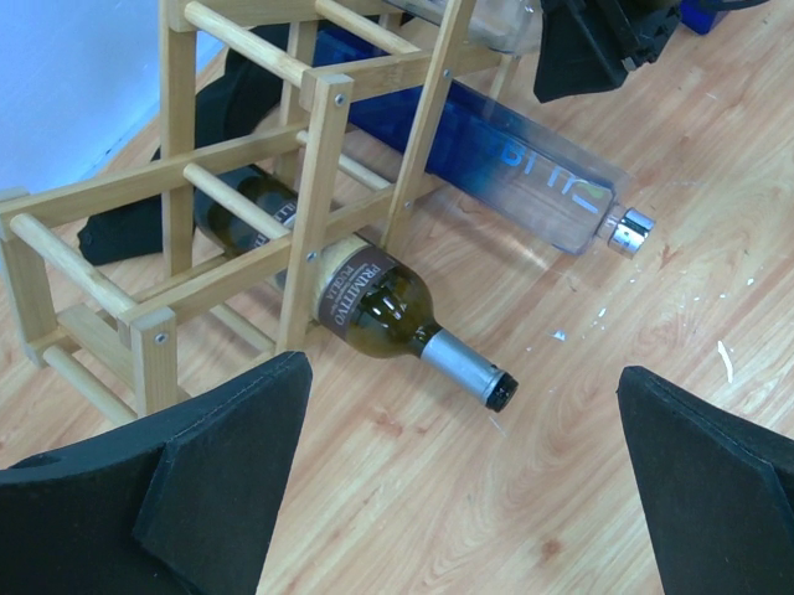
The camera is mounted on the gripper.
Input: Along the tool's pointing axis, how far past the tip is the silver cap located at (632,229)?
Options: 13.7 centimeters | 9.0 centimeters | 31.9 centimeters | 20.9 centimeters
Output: 20.9 centimeters
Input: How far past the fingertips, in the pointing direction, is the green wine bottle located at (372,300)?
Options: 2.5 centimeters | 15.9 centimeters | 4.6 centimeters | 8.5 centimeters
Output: 15.9 centimeters
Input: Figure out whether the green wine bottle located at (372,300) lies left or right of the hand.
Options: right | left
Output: left
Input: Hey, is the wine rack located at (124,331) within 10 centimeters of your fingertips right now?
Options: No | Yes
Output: No
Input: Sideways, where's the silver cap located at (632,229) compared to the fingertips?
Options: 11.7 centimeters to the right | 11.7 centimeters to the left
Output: 11.7 centimeters to the right
